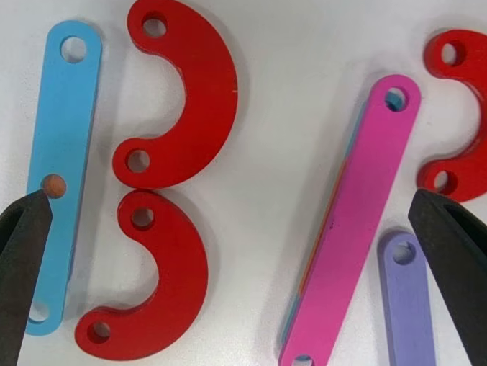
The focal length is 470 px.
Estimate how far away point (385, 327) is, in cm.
20.3
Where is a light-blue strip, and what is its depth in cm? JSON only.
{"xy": [60, 177], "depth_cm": 17.8}
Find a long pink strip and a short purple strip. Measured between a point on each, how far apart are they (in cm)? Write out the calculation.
Long pink strip: pixel (352, 231), depth ≈ 18.6 cm
Short purple strip: pixel (408, 325), depth ≈ 19.7 cm
Difference across the image ≈ 4.9 cm
Depth difference = 19.7 - 18.6 = 1.1 cm
Distance = √(difference across the image² + depth difference²) = √(4.9² + 1.1²) = 5.0 cm
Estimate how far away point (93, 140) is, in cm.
18.5
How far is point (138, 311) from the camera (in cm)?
19.0
